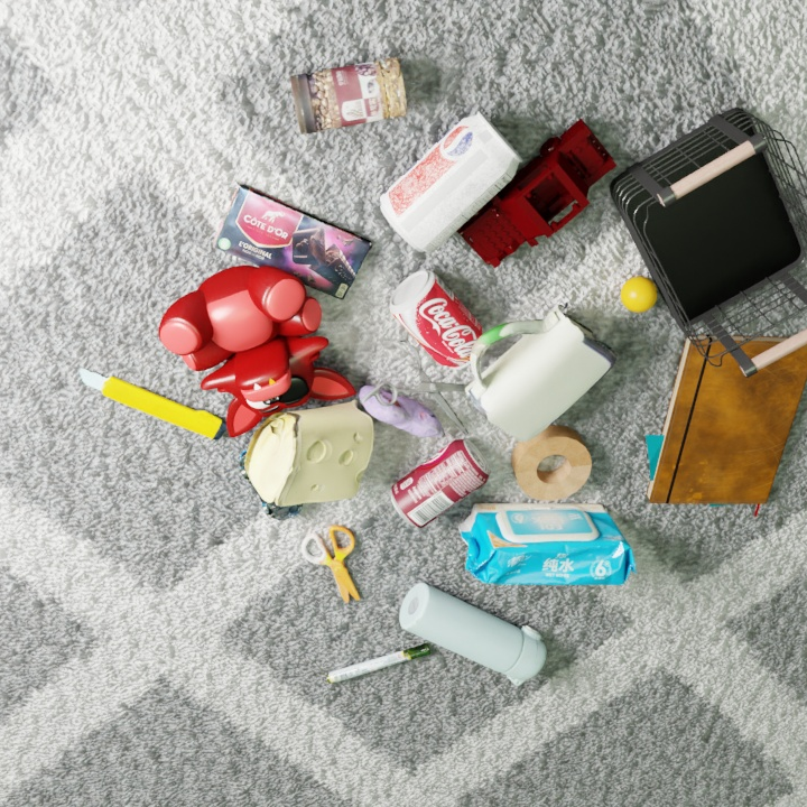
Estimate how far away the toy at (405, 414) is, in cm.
117.2
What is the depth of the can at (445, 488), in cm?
123.1
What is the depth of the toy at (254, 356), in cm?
109.4
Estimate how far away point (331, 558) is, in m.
1.30
